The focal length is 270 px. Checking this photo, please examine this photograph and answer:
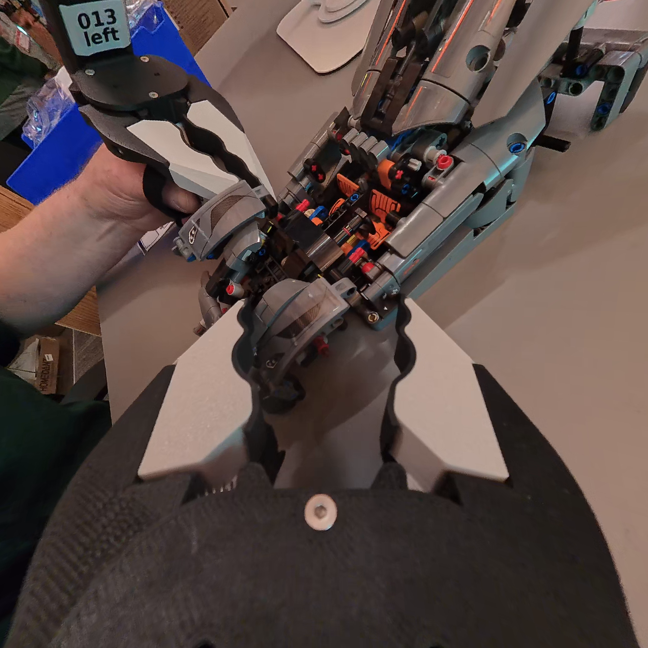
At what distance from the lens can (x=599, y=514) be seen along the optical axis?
98 mm

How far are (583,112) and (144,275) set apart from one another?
0.392 meters

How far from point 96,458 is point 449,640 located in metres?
0.074

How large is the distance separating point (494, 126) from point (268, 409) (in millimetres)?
186

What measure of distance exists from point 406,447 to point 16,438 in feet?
1.046

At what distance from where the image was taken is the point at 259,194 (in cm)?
17.6

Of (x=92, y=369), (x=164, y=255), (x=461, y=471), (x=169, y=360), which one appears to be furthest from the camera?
(x=92, y=369)

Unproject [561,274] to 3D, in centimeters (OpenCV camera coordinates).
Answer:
(11.4, -2.4, 13.1)

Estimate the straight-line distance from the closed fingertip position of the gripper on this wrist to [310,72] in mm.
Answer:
316

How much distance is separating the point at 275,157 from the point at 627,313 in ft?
0.963

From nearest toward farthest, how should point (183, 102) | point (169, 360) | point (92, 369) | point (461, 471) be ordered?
point (461, 471), point (183, 102), point (169, 360), point (92, 369)

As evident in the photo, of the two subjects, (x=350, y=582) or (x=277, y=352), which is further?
(x=277, y=352)

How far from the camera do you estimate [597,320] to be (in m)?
0.119

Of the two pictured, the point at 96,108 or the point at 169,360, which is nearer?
the point at 96,108

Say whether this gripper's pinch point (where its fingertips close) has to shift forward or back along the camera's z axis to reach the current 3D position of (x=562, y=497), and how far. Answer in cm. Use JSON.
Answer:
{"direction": "back", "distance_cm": 9.7}

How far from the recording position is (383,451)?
0.442 ft

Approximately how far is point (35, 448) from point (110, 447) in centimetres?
26.4

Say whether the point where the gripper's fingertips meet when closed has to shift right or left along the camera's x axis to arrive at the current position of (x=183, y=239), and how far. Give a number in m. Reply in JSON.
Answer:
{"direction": "left", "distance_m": 0.089}

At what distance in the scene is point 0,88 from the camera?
4.060 ft

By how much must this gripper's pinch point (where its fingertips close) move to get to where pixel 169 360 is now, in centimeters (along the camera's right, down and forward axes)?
(-13.6, 4.7, 8.5)

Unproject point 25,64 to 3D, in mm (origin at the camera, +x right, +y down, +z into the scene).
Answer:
(-1406, -1225, 1282)

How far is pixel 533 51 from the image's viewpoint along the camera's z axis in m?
0.098

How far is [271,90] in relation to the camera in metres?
0.338

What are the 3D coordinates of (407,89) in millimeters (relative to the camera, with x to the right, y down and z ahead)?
(38, -108, 125)

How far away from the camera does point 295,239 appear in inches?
6.17

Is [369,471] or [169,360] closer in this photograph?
[369,471]

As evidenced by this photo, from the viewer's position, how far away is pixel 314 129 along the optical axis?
267mm
